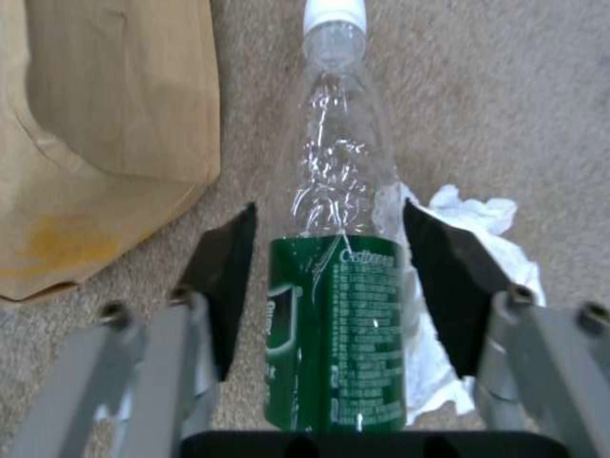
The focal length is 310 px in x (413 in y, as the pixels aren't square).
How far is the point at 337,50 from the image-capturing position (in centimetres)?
14.5

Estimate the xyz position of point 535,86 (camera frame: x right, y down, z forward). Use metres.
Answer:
(0.145, -0.066, 0.193)

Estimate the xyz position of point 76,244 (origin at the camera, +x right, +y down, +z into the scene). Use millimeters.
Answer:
(-87, 5, 117)

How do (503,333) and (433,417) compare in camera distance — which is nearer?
(503,333)

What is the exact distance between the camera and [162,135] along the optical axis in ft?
0.448

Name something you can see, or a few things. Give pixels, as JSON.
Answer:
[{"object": "clear green-labelled bottle", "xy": [334, 273]}]

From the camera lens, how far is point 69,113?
94mm

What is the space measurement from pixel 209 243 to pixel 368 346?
0.060 meters

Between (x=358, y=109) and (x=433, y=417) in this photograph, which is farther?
(x=433, y=417)

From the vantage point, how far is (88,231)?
0.378ft

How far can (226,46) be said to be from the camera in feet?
0.587

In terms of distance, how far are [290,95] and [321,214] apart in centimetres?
7.6

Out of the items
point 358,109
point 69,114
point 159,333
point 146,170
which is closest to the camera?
point 159,333

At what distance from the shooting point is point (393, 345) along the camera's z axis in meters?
0.115

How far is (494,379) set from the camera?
3.13 inches

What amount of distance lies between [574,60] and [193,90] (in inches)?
9.22

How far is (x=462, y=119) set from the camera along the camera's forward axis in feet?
0.612

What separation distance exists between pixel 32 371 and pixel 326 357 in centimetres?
15.0
